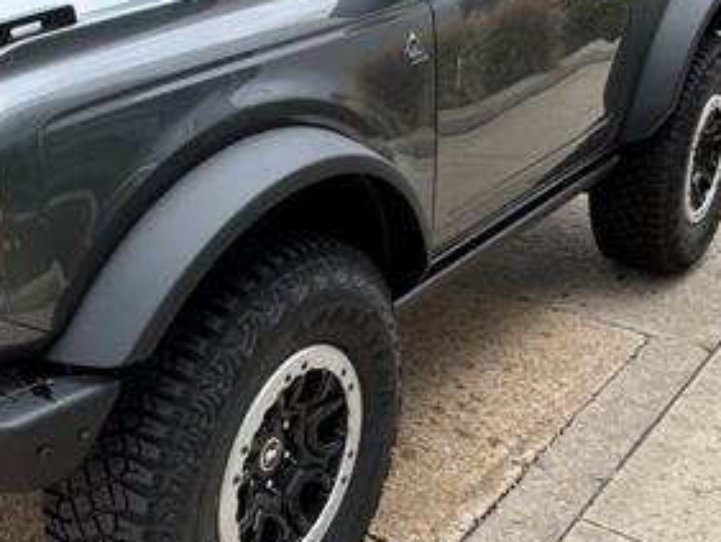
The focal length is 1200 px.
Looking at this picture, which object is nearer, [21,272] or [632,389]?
[21,272]

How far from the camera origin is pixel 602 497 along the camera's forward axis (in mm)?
3232

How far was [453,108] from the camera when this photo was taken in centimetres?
291

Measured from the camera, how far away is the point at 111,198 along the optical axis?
1.95 m

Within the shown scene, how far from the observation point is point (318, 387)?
2497 mm

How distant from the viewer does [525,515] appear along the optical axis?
3.13m

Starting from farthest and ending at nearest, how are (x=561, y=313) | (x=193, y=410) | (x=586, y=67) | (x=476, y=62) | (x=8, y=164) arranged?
(x=561, y=313) > (x=586, y=67) > (x=476, y=62) > (x=193, y=410) > (x=8, y=164)

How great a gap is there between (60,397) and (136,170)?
0.40m

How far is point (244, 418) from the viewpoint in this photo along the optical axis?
223 cm

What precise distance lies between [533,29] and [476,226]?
0.54 meters

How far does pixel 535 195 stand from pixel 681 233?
1.02 meters

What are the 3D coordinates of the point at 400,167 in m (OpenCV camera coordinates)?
(0.09, -0.23, 2.69)

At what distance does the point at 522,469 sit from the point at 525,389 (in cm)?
47

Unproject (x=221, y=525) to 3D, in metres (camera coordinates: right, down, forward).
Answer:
(-0.26, 0.47, 2.27)

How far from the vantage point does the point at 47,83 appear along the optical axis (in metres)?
1.85

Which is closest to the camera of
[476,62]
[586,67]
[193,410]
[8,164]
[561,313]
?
[8,164]

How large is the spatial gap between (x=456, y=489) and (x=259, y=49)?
1416mm

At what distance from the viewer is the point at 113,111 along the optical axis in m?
1.94

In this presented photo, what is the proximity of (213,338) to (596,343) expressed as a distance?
7.22 feet

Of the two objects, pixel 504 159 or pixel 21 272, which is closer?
pixel 21 272

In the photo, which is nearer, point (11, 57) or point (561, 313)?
point (11, 57)

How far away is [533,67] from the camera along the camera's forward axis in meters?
3.27

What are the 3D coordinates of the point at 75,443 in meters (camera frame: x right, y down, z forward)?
(-0.45, 0.27, 1.90)
